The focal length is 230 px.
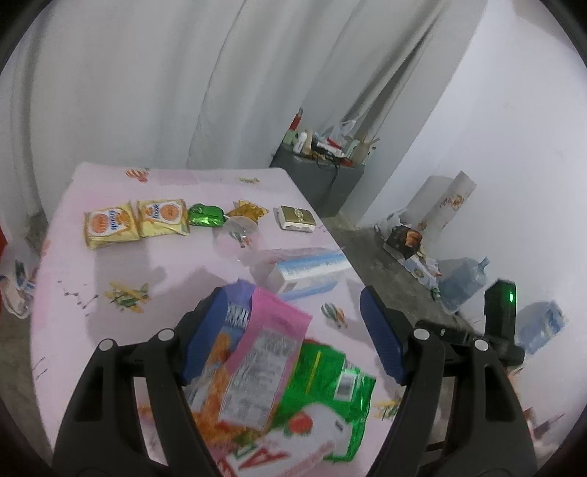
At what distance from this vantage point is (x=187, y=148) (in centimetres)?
79.2

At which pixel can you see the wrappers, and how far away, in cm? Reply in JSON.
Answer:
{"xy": [263, 367], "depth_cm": 21.5}

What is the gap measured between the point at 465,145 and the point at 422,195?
0.572 meters

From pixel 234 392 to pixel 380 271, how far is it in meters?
1.289

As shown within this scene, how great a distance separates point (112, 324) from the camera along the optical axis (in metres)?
0.196

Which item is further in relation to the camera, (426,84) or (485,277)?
(485,277)

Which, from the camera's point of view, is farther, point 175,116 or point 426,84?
point 426,84

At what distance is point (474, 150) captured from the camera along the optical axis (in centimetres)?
121.6

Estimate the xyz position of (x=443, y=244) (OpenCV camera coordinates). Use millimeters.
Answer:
(1149, 80, 1495)

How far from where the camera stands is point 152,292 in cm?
25.9

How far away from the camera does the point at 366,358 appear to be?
1.039 ft

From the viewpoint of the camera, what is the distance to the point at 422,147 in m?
1.221

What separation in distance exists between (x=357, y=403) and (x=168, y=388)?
26.9 cm

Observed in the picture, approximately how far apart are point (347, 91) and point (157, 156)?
3.482 feet

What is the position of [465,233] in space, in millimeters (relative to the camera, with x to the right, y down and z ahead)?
(1266, 0, 1345)

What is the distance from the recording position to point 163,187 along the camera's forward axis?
0.414m

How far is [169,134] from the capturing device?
2.300ft

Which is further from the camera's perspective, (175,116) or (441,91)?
(441,91)
